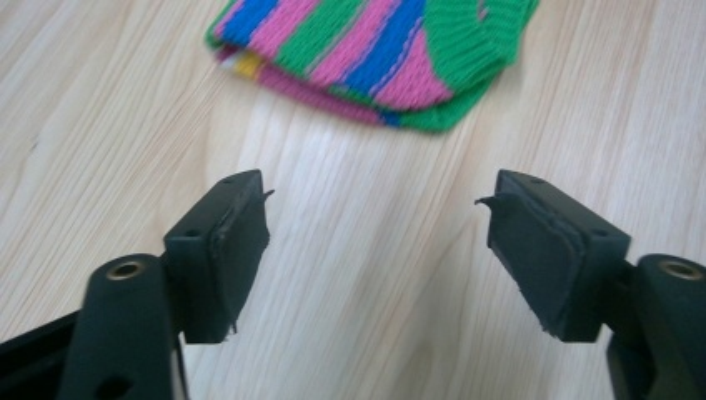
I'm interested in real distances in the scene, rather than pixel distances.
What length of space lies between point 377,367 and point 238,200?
0.083 meters

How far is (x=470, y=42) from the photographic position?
0.157 meters

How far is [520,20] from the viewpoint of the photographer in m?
0.158

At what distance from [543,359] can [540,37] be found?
135 mm

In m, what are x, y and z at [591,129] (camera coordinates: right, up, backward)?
(0.096, 0.029, -0.144)

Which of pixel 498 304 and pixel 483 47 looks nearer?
pixel 498 304

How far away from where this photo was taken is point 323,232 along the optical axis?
0.498 feet

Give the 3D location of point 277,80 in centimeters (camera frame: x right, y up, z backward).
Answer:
(-3.7, 5.8, -17.6)

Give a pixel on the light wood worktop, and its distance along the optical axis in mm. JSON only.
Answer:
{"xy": [102, 125], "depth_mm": 194}

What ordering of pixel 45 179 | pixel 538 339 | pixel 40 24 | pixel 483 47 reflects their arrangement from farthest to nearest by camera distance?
pixel 40 24 → pixel 45 179 → pixel 483 47 → pixel 538 339

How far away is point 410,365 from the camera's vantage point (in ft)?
0.425

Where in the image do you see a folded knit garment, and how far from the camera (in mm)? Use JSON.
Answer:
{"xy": [375, 50], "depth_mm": 164}

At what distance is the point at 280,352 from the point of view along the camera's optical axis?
0.458ft

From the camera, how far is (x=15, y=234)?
0.593 feet

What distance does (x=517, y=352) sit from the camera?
12.5 cm

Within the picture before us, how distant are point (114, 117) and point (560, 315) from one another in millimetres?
221

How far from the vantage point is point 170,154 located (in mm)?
179

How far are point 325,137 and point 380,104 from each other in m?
0.029
